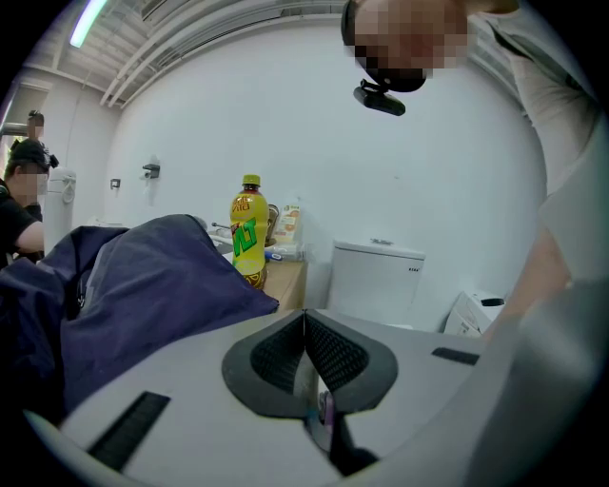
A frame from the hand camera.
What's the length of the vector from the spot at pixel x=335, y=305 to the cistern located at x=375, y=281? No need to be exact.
7 inches
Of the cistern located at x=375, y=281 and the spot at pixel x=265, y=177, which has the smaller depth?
the cistern located at x=375, y=281
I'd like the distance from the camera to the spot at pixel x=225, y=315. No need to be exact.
5 inches
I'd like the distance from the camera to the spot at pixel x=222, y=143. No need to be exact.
28 inches
